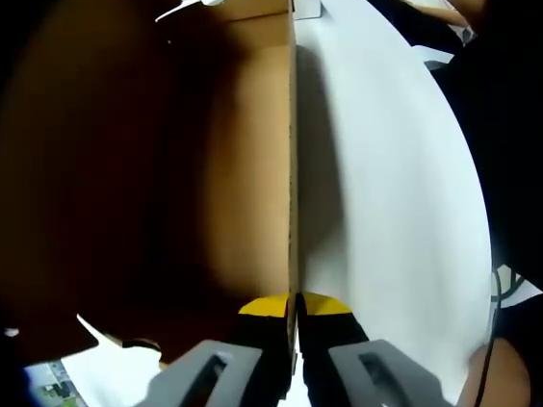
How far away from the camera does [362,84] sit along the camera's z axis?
16.8cm

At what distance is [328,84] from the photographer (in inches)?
6.86

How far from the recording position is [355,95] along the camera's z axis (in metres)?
0.167

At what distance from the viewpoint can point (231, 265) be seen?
156mm

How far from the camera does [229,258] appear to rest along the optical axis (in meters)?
0.158

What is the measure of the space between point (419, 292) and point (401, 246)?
4.5cm

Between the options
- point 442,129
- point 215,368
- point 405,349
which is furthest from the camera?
point 442,129

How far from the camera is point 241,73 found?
0.622 ft

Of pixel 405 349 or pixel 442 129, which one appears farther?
pixel 442 129

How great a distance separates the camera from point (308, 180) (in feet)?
0.526

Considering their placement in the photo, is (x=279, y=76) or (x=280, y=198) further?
(x=279, y=76)

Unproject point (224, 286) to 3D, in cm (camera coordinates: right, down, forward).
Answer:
(-4.0, 6.8, 15.5)

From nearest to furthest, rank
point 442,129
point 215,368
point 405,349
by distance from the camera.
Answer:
point 215,368
point 405,349
point 442,129

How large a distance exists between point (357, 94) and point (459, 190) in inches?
5.43

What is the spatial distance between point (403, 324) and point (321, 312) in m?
0.111

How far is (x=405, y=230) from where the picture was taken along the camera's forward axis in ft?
0.451

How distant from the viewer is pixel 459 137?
13.7cm

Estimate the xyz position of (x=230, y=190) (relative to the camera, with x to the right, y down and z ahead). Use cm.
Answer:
(-3.4, -1.1, 16.7)

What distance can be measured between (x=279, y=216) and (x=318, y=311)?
83 mm

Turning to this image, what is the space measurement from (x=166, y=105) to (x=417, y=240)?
28.5 centimetres

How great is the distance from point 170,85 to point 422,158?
0.280m

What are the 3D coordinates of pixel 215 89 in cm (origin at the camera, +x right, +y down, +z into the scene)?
(-6.5, -12.5, 19.3)

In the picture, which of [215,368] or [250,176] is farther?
[250,176]
